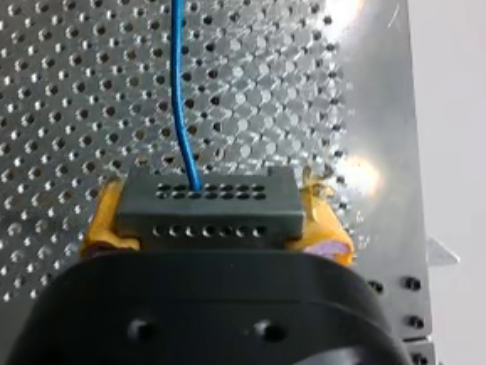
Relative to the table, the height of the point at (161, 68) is 0 cm.
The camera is 39 cm above the table.
